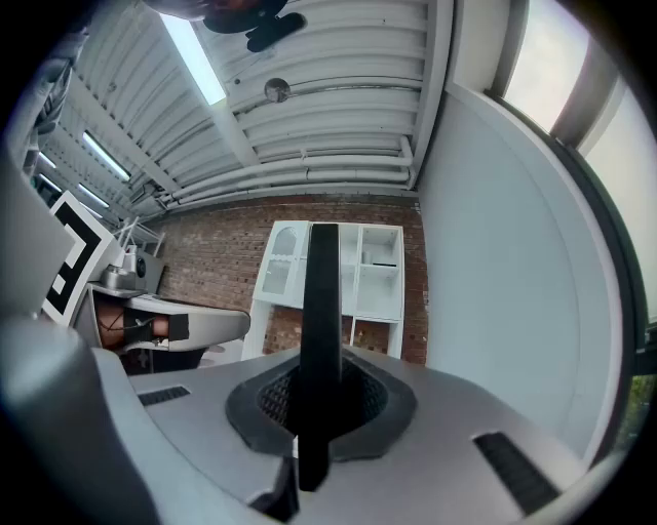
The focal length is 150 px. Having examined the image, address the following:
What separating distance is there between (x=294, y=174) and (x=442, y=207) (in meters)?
1.419

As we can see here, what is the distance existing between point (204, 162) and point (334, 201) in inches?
81.23

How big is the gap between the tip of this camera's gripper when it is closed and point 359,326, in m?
1.172

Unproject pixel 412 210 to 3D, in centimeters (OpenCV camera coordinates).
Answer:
(87.8, -56.3, 146.0)

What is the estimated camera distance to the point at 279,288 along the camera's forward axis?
1027mm

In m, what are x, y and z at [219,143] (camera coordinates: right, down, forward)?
(-1.406, -1.571, 1.449)

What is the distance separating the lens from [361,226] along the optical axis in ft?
3.642

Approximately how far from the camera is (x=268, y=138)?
1416 millimetres

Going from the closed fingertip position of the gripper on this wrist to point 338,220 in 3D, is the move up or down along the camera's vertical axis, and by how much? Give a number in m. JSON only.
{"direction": "up", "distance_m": 0.495}

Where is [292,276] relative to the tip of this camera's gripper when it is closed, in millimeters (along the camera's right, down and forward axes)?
(-235, 28, 918)

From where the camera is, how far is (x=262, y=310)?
113.2 cm

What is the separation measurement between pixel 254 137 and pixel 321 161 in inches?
38.66

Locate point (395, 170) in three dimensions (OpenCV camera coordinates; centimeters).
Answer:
(66.7, -92.7, 132.6)

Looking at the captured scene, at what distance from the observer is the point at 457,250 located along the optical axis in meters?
0.818

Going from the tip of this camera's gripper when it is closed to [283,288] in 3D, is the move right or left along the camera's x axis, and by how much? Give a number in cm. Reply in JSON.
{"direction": "left", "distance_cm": 29.3}

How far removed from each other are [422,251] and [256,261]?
5.369 feet

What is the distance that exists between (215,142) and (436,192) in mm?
2598

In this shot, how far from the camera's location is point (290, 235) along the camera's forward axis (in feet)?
3.780

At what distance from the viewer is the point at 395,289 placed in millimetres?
990

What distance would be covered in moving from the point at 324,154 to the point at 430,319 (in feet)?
6.255

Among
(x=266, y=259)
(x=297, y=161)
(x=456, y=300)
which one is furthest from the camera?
(x=297, y=161)

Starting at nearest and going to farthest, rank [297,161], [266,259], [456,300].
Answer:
1. [456,300]
2. [266,259]
3. [297,161]

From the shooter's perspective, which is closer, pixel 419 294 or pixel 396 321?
pixel 396 321

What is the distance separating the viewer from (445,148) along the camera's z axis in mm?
859

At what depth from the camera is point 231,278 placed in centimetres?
151.6

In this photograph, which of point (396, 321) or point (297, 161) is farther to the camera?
point (297, 161)

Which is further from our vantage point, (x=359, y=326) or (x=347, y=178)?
(x=347, y=178)
